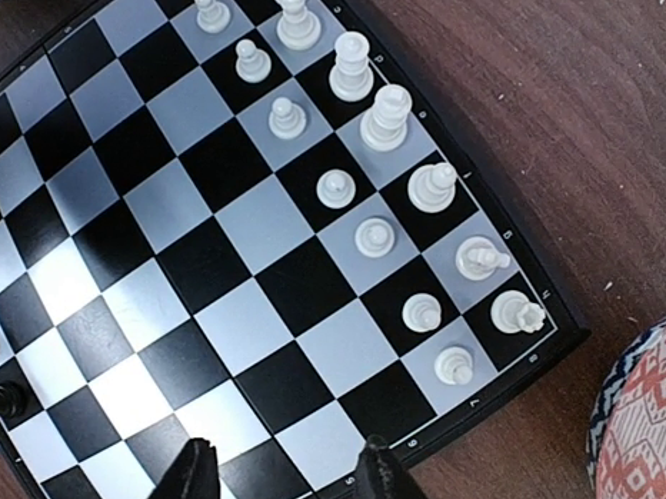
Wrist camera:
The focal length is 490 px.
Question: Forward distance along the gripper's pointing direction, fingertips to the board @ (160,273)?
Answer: 114 mm.

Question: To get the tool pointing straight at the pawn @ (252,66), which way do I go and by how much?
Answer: Left 13 mm, then up 58 mm.

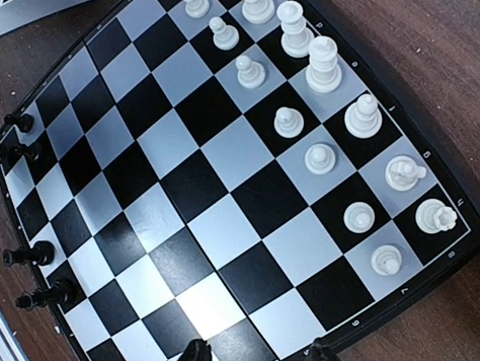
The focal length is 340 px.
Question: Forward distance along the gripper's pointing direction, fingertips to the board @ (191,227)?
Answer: 101 mm.

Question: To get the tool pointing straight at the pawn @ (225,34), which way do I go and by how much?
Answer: Left 18 mm, then up 83 mm.

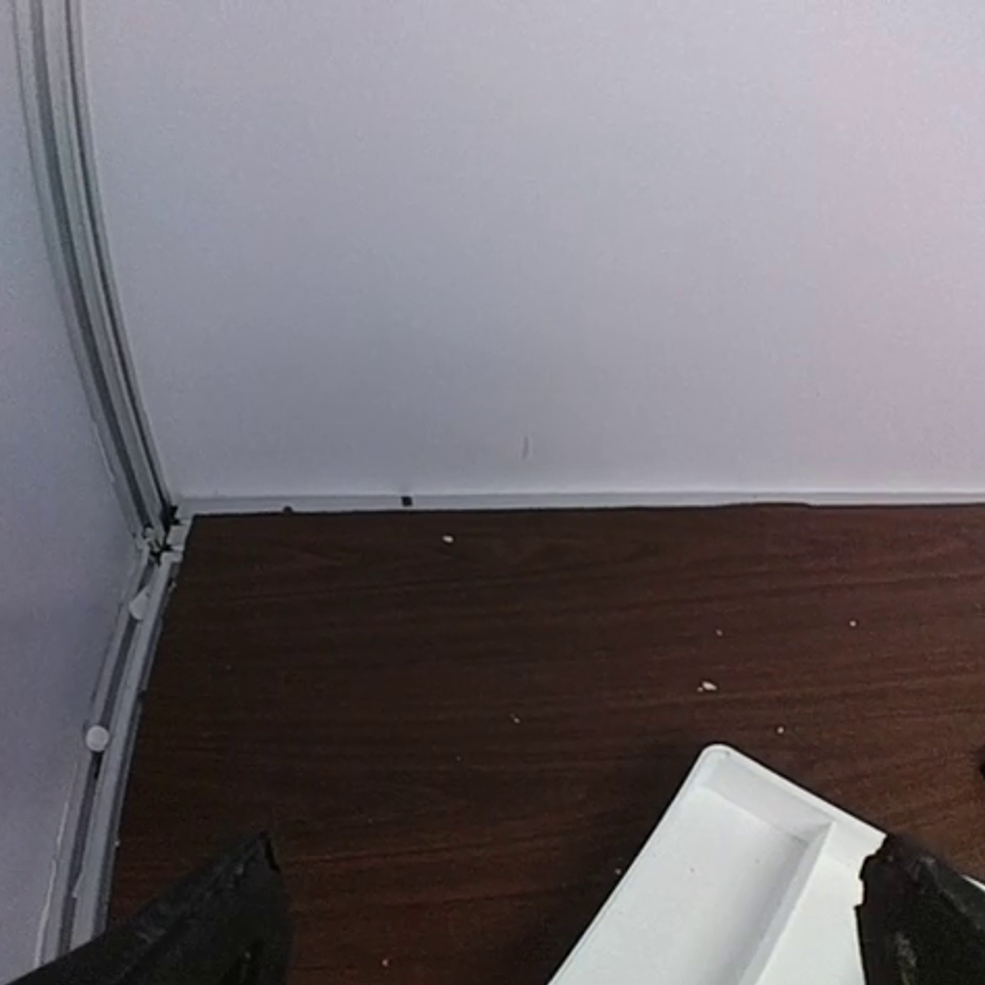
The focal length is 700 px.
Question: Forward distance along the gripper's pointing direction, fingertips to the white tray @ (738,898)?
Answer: 154 mm.

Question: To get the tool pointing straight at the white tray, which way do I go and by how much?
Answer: Right 87 mm, then down 233 mm.

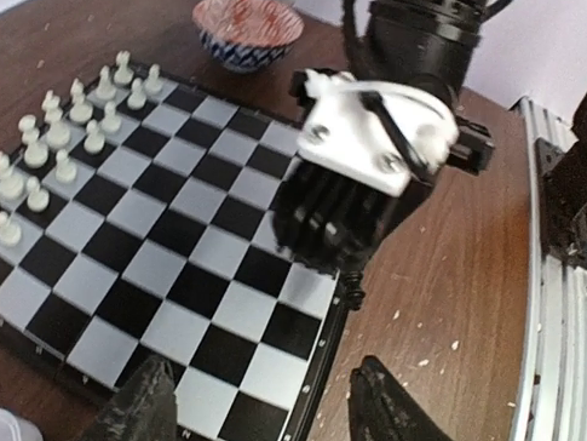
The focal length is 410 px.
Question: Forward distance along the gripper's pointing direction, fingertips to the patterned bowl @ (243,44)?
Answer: 324 mm.

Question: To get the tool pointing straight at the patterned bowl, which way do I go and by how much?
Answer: Left 19 mm, then up 37 mm.

